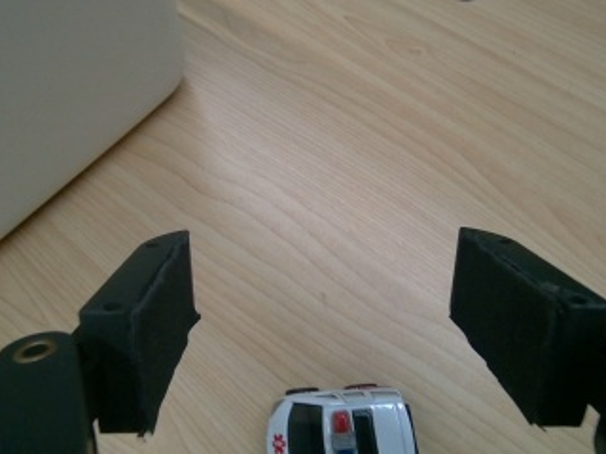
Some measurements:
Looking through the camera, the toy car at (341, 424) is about 6.3 inches away.
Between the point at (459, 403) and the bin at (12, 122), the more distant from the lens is the point at (459, 403).
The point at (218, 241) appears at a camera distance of 9.1 inches.
